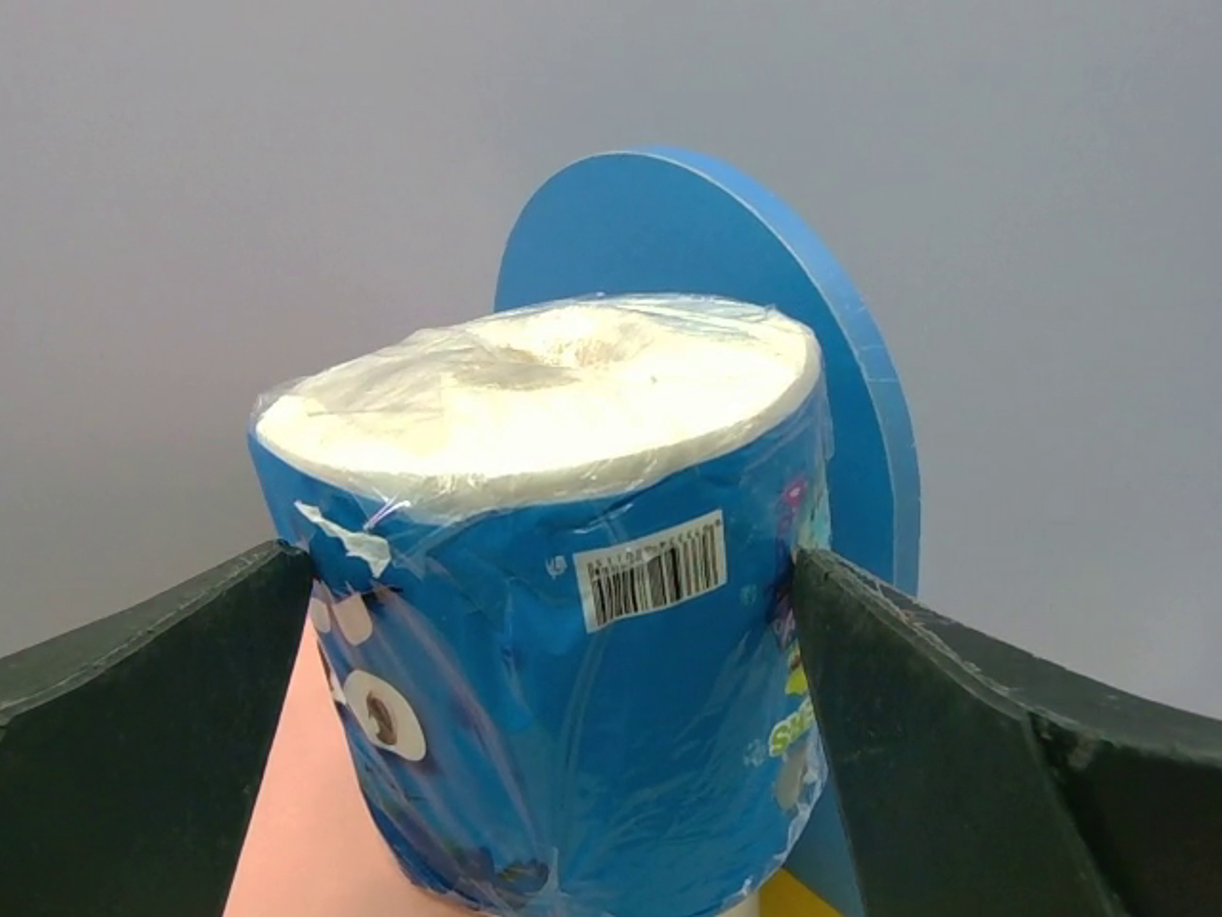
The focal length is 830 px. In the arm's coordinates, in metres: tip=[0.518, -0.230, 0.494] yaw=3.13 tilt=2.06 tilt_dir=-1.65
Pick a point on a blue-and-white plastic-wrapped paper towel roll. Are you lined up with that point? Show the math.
Blue-and-white plastic-wrapped paper towel roll: pixel (541, 476)
Going straight down, the gripper lands at: (545, 562)
Error right in the image: about 0.003 m
Error up in the image: about -0.024 m (as if seen from straight overhead; perspective puts the point's pixel above the landing spot)
Image right, in the arm's axes = (cos(yaw), sin(yaw)) = (cos(3.13), sin(3.13)) = (-1.000, 0.012)
Image up, in the arm's axes = (-sin(yaw), cos(yaw)) = (-0.012, -1.000)
Move = error right * image right + error up * image up = 0.003 * (-1.000, 0.012) + (-0.024) * (-0.012, -1.000) = (-0.003, 0.024) m
Goal = tip + move = (0.518, -0.230) + (-0.003, 0.024) = (0.515, -0.206) m
Length of the move = sqrt((-0.003)^2 + 0.024^2) = 0.024 m
Lined up (within 0.02 m)? 0.024 >= 0.02, so no
